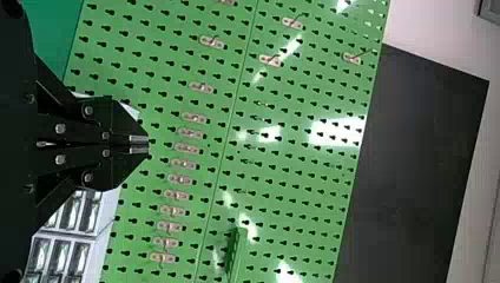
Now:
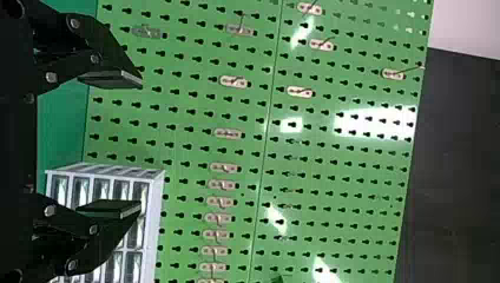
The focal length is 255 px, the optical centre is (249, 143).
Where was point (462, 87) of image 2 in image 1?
[412, 83]
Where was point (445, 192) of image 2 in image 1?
[392, 173]
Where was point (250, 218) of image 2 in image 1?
[214, 170]
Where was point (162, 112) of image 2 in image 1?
[143, 59]
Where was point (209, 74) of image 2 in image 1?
[190, 33]
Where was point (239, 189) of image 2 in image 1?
[206, 140]
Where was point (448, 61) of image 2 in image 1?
[401, 59]
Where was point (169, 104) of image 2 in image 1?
[150, 53]
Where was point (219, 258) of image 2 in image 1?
[180, 204]
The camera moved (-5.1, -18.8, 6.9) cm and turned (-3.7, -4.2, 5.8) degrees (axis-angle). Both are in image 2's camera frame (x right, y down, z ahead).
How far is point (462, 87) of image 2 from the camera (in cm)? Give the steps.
Same point in image 1: (412, 83)
Lens distortion: small
Corrected for the turn = (412, 83) rotated by (3.7, 4.2, -5.8) degrees = (435, 43)
Parallax in y = 43 - 87 = -44 px
Pixels from centre = 43 - 143 = -100 px
Depth = (focal length * move down - pixels from centre * move ahead) / parallax = (255 * (-18.8) - (-100) * 6.9) / (-44) = (-4794 - (-690)) / (-44) = -4104 / (-44) = 93.3 cm
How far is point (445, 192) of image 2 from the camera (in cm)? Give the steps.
Same point in image 1: (392, 173)
Lens distortion: small
Corrected for the turn = (392, 173) rotated by (3.7, 4.2, -5.8) degrees = (419, 141)
Parallax in y = 141 - 192 = -51 px
Pixels from centre = 141 - 143 = -2 px
Depth = (focal length * move down - pixels from centre * move ahead) / parallax = (255 * (-18.8) - (-2) * 6.9) / (-51) = (-4794 - (-13.8)) / (-51) = -4780.2 / (-51) = 93.7 cm
